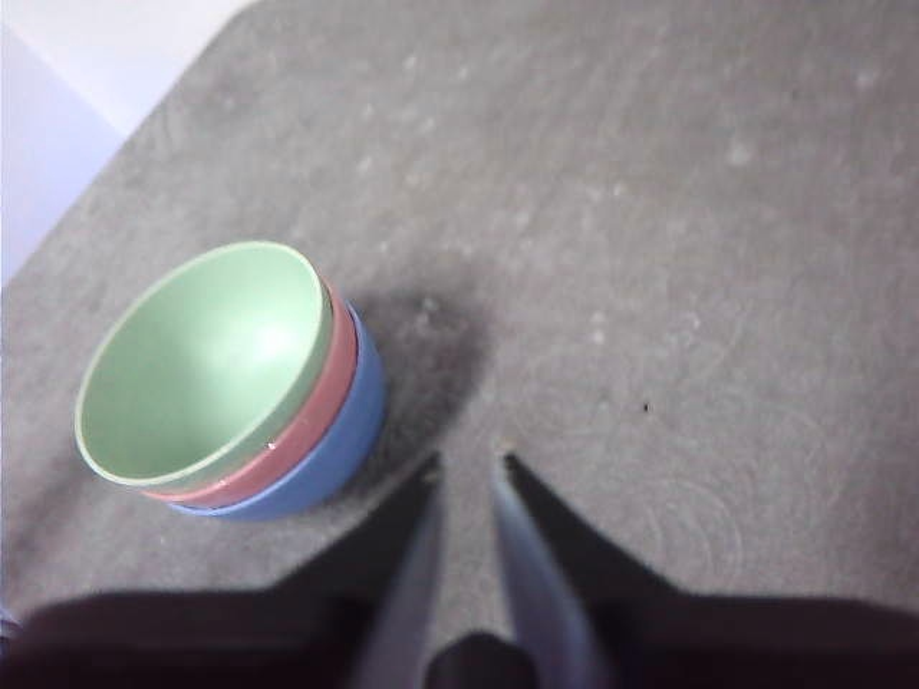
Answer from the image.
Operator: Which side would I find the green bowl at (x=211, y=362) on relative to my fingers, left or right? Reply in plain English.
Robot: From what I can see, left.
Operator: Would a 20 cm advance of the TCP along its approach vector fall short of the green bowl? Write 1 for yes and 0 for no.
Robot: 1
